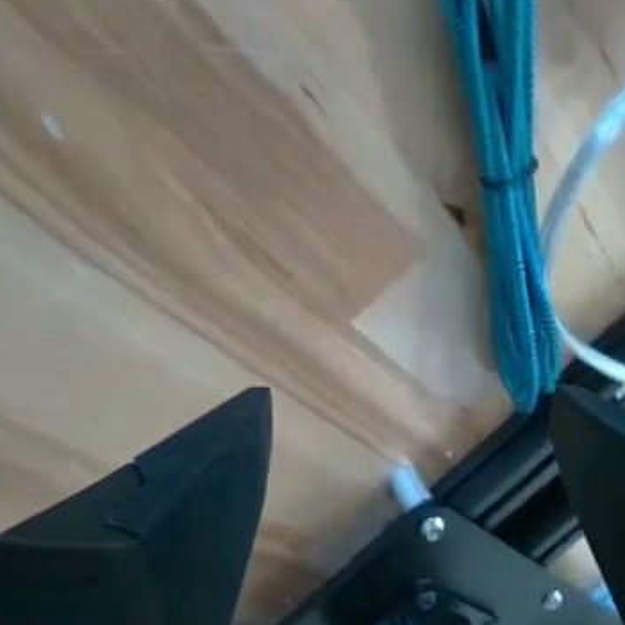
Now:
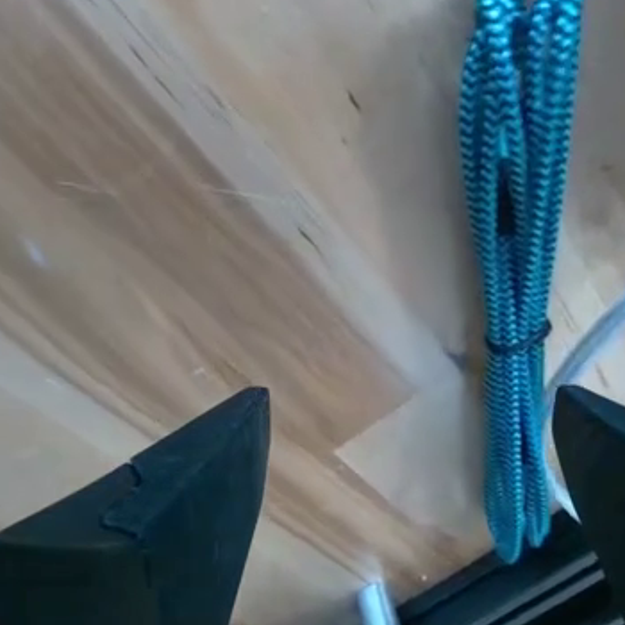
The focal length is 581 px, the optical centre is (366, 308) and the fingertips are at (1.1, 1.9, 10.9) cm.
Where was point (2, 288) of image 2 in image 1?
[23, 166]
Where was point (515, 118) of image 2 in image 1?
out of view
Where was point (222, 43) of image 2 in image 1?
out of view
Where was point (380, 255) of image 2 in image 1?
[378, 108]
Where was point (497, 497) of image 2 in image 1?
[509, 352]
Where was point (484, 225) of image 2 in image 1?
[469, 50]
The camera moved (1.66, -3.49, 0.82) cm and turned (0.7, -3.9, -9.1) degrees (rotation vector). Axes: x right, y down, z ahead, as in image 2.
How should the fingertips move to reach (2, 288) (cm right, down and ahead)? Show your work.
Same point in image 1: (23, 166)
Lens distortion: small
With the camera's turn undone = (23, 166) rotated by (-0.7, 3.9, 9.1) degrees = (100, 131)
Shift in y = 131 - 288 = -157 px
Pixels from centre = 131 - 308 = -177 px
Depth = (focal length * move down - pixels from centre * move ahead) / shift = (581 * (-3.49) - (-177) * 0.82) / (-157) = (-2027.69 - (-145.14)) / (-157) = -1882.55 / (-157) = 12.0 cm
Right of the camera = (x - centre x) * depth / focal length = (2 - 366) * 12.0 / 581 = -7.5 cm
Down from the camera = (y - centre y) * depth / focal length = (288 - 308) * 12.0 / 581 = -0.4 cm
From the fingertips = (right, down, depth) - fingertips = (-7.5, -0.4, 12.0) - (1.1, 1.9, 10.9) = (-8.6, -2.3, 1.1) cm
Would closing now pinch that exact spot? no
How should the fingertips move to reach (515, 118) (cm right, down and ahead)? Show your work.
Same point in image 1: out of view, so can't triangulate
Depth ≈ 11.4 cm
Right of the camera = (x - centre x) * depth / focal length = (515 - 366) * 11.4 / 581 = 2.9 cm
Down from the camera = (y - centre y) * depth / focal length = (118 - 308) * 11.4 / 581 = -3.7 cm
From the fingertips = (right, down, depth) - fingertips = (2.9, -3.7, 11.4) - (1.1, 1.9, 10.9) = (1.8, -5.6, 0.5) cm
Would closing now pinch that exact spot? no
